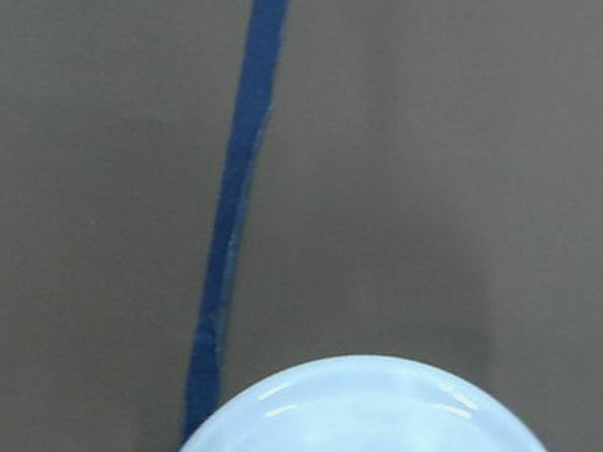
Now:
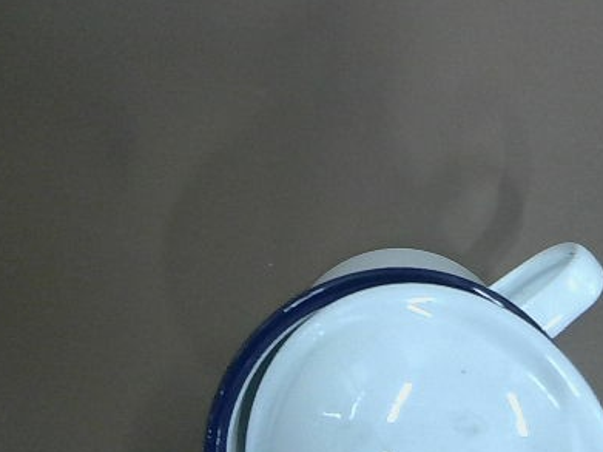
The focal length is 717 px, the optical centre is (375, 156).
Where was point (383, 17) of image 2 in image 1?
out of view
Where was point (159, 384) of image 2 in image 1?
out of view
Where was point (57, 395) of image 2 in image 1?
out of view
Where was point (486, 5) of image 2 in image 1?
out of view
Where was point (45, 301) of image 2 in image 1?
out of view
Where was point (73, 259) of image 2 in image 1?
out of view
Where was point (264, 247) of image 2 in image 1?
out of view
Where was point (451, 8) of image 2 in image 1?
out of view
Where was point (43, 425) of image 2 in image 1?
out of view
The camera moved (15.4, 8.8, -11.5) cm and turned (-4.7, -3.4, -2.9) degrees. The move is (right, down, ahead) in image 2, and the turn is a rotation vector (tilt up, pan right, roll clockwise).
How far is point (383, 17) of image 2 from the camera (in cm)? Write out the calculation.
Same point in image 1: out of view, so can't triangulate
Depth ≈ 30.0 cm
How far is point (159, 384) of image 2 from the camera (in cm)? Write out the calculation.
Same point in image 1: out of view, so can't triangulate
Depth ≈ 30.4 cm
